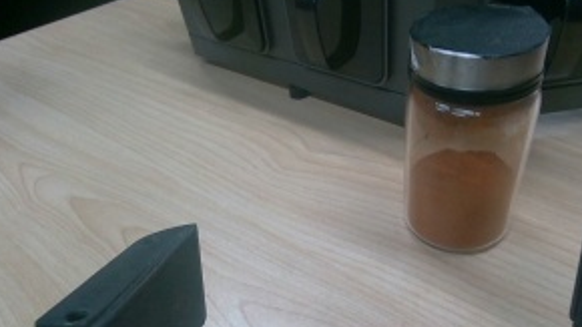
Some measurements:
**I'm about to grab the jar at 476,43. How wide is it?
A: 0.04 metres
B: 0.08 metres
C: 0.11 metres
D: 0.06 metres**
D

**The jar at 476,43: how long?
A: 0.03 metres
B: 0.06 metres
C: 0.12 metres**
C

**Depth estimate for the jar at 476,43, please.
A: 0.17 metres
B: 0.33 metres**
A

